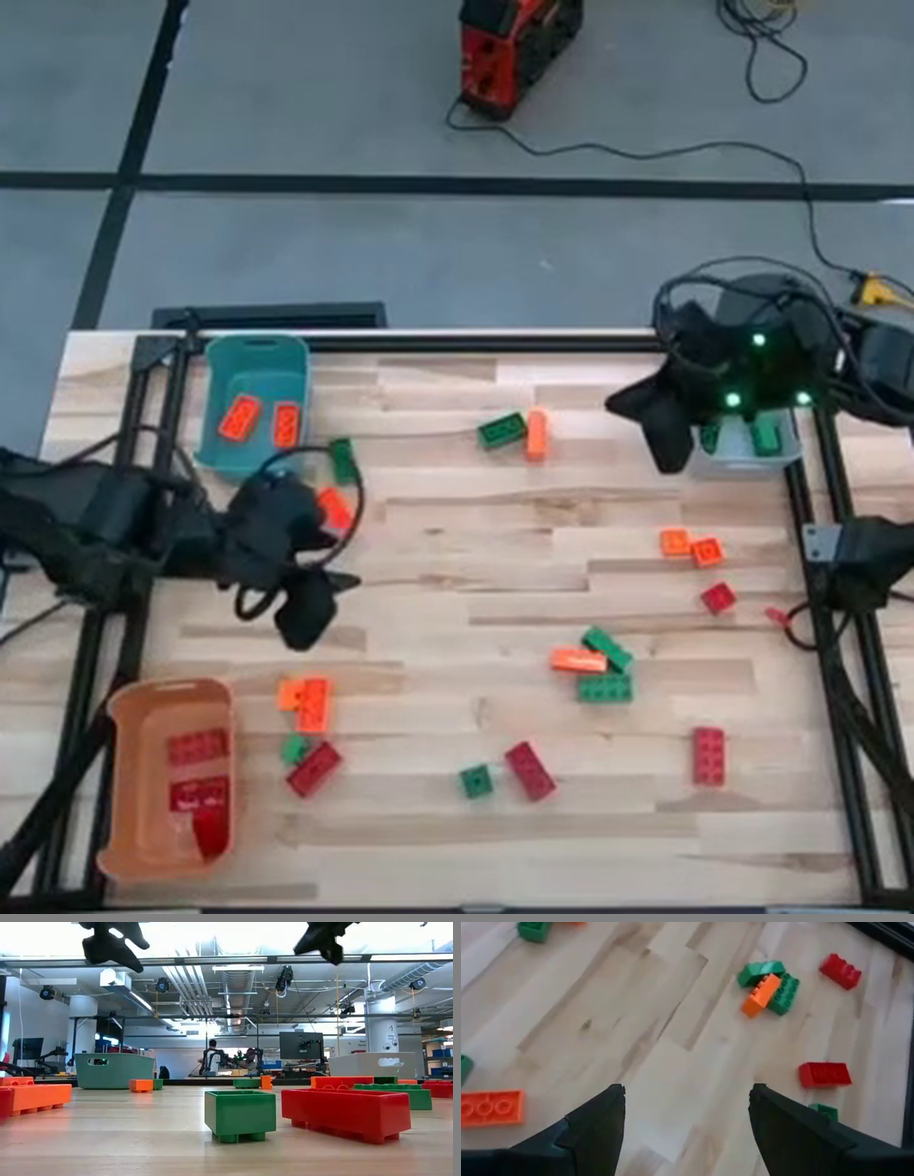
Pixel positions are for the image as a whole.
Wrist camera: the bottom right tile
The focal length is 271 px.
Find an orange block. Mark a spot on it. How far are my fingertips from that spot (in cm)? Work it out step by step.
Where the fingertips would meet: at (688, 1095), depth ~ 11.0 cm
Orange block: at (482, 1107), depth ~ 25.7 cm
Ahead = object depth - fingertip depth = 25.7 - 11.0 = 14.7 cm
Right of the fingertips ~ -18.4 cm
Down from the fingertips ~ 3.8 cm
Straight-line distance = sqrt(ahead**2 + right**2 + down**2) = sqrt(14.7**2 + (-18.4)**2 + 3.8**2) = 23.9 cm
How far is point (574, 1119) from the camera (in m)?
0.074
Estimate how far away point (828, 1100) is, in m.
0.372
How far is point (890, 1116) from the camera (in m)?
0.385
